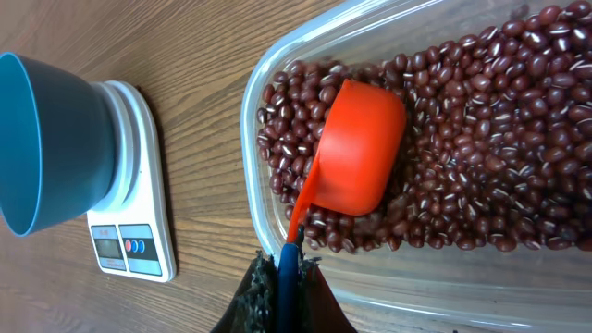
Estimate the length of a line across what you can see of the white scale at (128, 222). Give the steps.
True span ≈ 21.4 cm
Edge pixels: (108, 81), (136, 278)
Span in the image = √((136 - 108)² + (278 - 81)²) = 199 px
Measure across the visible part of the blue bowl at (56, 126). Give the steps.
True span ≈ 13.7 cm
Edge pixels: (57, 68), (57, 223)
Span in the image = 223 - 68 = 155 px
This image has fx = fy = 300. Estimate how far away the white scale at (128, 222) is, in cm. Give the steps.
Distance from the camera = focal length × true span / span in the image = 300 × 21.4 / 199 = 32.3 cm
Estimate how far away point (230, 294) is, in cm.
26.5
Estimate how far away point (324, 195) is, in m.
0.130
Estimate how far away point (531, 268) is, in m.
0.144
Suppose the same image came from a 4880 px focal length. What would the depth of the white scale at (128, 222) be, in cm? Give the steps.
Distance from the camera = focal length × true span / span in the image = 4880 × 21.4 / 199 = 524.8 cm
